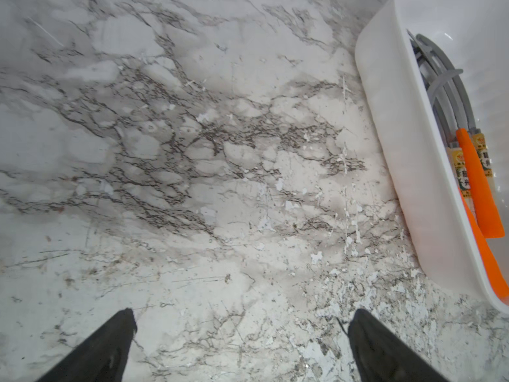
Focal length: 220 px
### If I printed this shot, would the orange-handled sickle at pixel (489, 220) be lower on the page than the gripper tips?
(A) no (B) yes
(A) no

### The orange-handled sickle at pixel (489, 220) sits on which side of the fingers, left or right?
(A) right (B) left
(A) right

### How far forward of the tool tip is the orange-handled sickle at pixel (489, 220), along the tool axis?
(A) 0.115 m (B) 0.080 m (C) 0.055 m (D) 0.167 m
(D) 0.167 m

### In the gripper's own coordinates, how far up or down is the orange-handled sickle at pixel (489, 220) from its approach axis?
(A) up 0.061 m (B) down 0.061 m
(B) down 0.061 m

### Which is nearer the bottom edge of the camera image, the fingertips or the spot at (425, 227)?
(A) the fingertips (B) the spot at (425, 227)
(A) the fingertips

